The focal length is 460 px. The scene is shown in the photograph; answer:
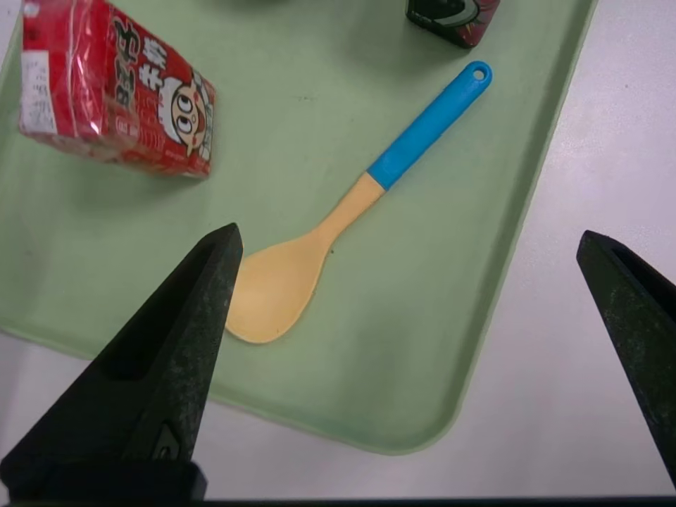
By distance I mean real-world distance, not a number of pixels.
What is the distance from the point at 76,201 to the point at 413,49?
19.4 cm

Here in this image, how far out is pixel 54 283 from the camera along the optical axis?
25.2 centimetres

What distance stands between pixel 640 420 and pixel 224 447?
0.728ft

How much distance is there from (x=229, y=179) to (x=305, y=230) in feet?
0.157

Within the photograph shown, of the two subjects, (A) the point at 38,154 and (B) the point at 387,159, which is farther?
(A) the point at 38,154

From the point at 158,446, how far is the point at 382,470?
19.1 cm

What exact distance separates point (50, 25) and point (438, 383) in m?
0.216

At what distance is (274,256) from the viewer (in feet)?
0.773

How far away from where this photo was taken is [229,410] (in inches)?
9.69

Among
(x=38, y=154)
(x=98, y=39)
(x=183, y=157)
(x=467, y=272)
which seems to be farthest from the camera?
(x=38, y=154)

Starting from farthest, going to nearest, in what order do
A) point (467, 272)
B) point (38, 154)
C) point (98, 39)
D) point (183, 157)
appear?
point (38, 154) → point (467, 272) → point (183, 157) → point (98, 39)

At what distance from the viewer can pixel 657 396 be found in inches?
3.30

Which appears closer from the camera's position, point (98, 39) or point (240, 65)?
point (98, 39)

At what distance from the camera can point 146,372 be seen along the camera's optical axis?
8.0cm

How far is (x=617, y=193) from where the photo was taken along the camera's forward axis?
224mm

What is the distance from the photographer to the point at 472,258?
0.755 feet

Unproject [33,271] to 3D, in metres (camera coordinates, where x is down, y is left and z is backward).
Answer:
(0.010, 0.160, -0.253)

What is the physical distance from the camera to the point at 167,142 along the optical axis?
0.643 feet

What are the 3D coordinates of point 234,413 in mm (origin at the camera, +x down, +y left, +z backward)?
(85, 55, -246)

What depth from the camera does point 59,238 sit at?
25.2cm

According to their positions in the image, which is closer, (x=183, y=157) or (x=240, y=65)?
(x=183, y=157)

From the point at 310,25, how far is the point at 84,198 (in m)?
0.149

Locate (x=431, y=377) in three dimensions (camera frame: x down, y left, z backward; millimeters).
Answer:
(65, -49, -233)
